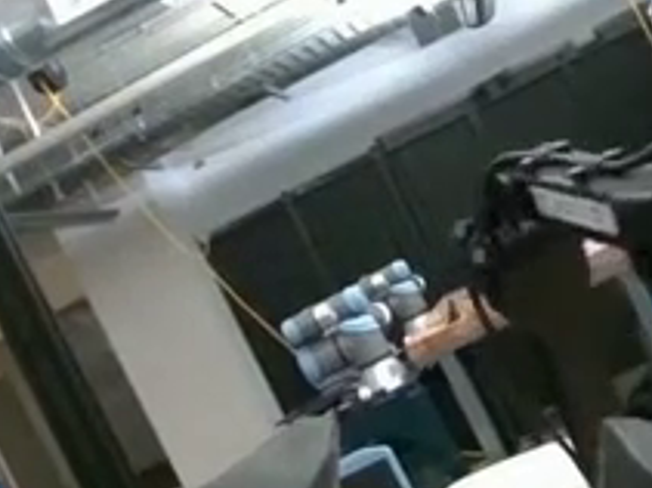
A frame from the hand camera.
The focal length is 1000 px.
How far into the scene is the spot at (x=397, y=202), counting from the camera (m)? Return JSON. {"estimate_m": 4.9}
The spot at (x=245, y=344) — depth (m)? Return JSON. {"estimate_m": 5.1}
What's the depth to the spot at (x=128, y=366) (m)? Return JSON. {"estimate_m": 5.2}
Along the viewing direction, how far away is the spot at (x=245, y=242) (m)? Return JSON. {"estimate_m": 5.0}
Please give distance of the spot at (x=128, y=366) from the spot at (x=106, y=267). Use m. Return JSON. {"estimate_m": 0.5}
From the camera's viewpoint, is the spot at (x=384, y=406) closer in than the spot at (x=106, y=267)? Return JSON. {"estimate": true}
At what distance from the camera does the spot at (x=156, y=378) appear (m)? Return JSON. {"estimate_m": 5.2}
